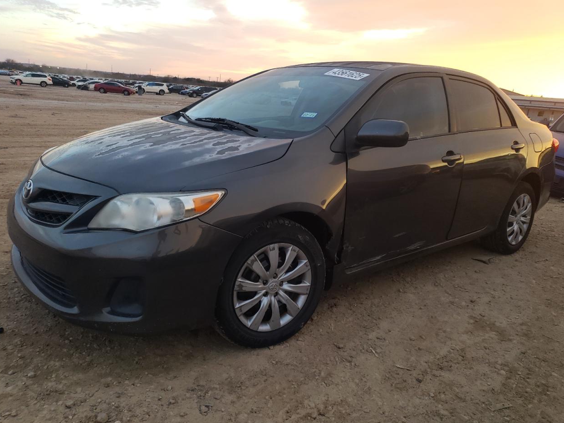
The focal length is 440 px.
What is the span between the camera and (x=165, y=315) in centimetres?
224

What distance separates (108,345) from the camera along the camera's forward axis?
8.49 ft

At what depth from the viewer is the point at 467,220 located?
12.6 feet

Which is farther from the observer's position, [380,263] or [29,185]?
[380,263]

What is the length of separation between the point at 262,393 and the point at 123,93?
51134mm

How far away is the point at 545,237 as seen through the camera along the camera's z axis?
531 cm

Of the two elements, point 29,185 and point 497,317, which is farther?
point 497,317

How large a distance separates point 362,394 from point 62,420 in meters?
1.46

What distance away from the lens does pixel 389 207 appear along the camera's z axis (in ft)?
10.0

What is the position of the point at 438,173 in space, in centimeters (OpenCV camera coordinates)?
(118, -29, 333)

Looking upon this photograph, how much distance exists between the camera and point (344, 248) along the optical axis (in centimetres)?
290

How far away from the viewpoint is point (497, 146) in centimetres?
391

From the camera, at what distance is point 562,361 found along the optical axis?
2790 millimetres

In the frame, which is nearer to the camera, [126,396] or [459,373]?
[126,396]

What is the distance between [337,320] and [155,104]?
3074cm

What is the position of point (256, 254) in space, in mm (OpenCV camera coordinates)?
(-143, 237, 2451)

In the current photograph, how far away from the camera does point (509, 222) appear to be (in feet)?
14.4

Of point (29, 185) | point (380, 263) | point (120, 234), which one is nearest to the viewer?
point (120, 234)

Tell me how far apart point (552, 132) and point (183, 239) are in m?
8.20

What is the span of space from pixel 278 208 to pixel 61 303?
124 centimetres

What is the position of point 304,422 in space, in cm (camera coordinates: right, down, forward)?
(11, 101, 213)

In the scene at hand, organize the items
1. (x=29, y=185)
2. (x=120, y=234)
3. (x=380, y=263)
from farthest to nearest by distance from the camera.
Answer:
(x=380, y=263) > (x=29, y=185) > (x=120, y=234)

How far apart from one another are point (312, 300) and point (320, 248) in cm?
34
